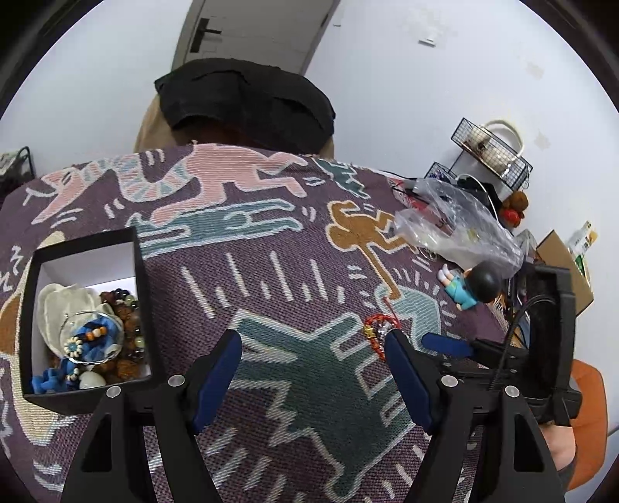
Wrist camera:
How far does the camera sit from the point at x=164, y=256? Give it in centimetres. 20.1 cm.
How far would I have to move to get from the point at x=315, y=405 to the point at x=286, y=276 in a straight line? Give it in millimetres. 130 mm.
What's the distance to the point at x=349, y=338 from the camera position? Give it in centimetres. 22.2 cm.
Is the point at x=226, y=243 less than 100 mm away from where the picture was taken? No.
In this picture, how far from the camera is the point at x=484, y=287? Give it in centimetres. 27.9 cm.
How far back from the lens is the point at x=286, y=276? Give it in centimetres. 24.4 cm.
